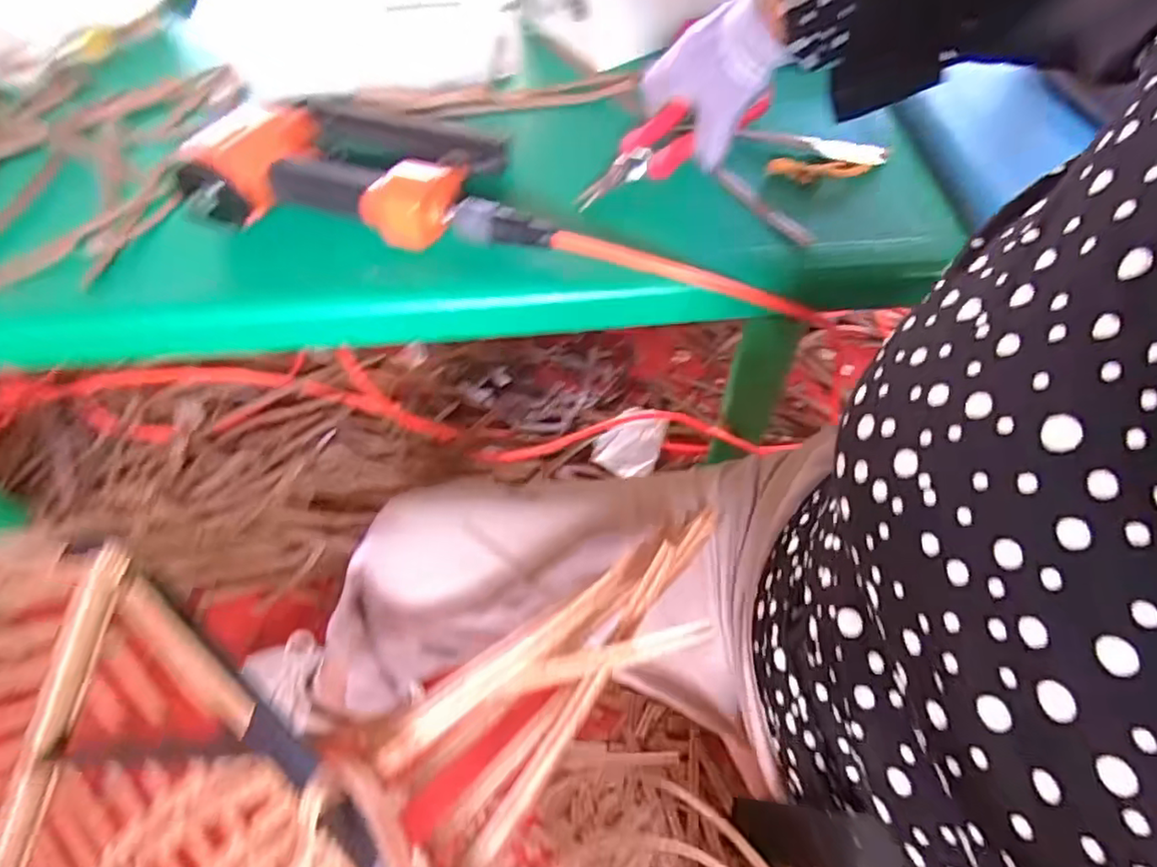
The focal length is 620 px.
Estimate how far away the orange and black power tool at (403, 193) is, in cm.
48.5
